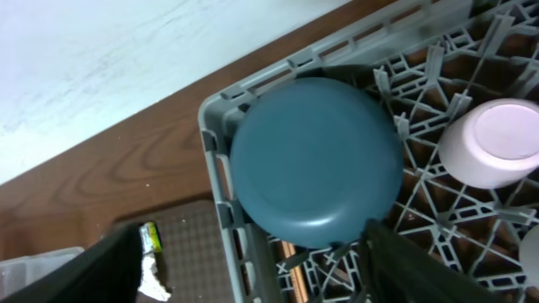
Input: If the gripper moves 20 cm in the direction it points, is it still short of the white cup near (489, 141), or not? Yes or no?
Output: No
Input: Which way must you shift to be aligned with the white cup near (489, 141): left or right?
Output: Looks like right.
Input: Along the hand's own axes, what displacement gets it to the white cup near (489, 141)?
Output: It's 18.9 cm to the right, 2.5 cm down and 13.6 cm forward.
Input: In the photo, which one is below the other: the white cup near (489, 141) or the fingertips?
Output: In the photo, the fingertips are below the white cup near (489, 141).
